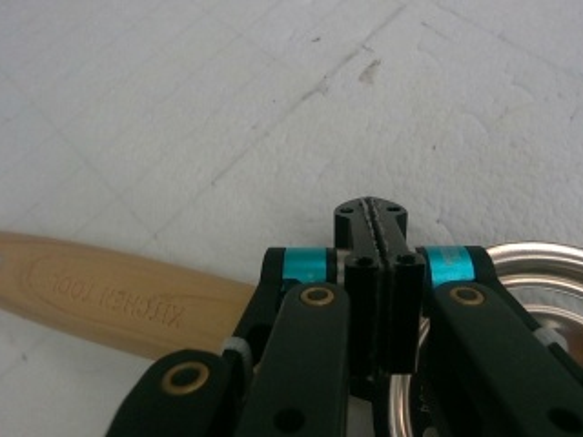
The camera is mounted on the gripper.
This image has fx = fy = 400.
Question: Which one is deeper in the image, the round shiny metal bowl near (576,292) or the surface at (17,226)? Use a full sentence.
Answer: Of the surface at (17,226) and the round shiny metal bowl near (576,292), the one farther from the camera is the surface at (17,226).

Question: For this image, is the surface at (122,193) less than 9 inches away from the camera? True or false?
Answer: True.

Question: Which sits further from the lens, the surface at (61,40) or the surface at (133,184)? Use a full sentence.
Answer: As for the surface at (133,184) and the surface at (61,40), the farther away is the surface at (61,40).

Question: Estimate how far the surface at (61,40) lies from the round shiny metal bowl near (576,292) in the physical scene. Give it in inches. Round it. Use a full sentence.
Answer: The vector from the round shiny metal bowl near (576,292) to the surface at (61,40) has a length of 8 inches.

